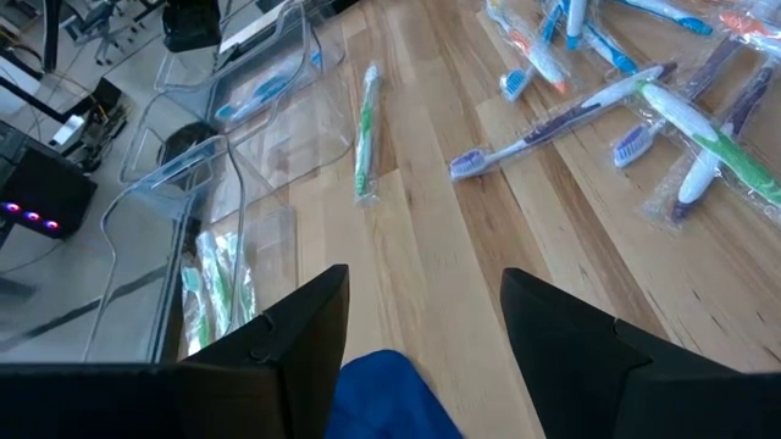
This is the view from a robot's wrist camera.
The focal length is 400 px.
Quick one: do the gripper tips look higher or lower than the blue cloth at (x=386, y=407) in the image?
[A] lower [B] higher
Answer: [B] higher
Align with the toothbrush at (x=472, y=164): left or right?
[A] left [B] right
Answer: [B] right
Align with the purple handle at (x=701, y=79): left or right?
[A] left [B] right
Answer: [B] right
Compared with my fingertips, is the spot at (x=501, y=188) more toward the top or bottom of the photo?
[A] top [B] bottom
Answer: [A] top
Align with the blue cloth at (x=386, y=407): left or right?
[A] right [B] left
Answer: [B] left
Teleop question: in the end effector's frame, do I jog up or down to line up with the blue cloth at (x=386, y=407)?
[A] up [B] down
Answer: [B] down
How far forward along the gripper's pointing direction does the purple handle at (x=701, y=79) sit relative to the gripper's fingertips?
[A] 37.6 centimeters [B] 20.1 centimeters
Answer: [B] 20.1 centimeters
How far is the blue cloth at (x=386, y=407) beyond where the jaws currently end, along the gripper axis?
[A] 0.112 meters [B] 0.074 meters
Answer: [A] 0.112 meters
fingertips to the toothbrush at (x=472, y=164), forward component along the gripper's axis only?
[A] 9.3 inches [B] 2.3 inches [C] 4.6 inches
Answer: [A] 9.3 inches
